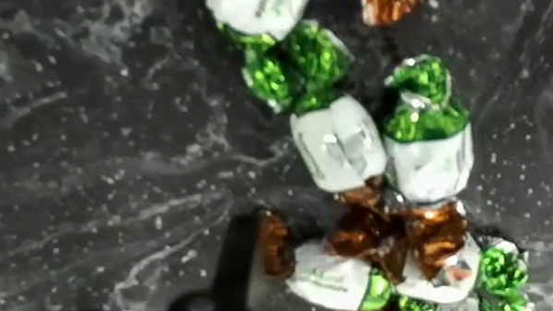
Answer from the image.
The surface at 43,139 and the surface at 333,32 sit about 77mm from each other.
The z-distance from the camera to the surface at 39,55 is 160mm.
The distance from the camera to the surface at 333,32 is 152mm.
Measured from the camera, the surface at 220,170 is 174mm away.
Looking through the camera, the surface at 43,139 is about 172mm away.
distance from the surface at 186,132 to the surface at 220,170 is roughly 14mm
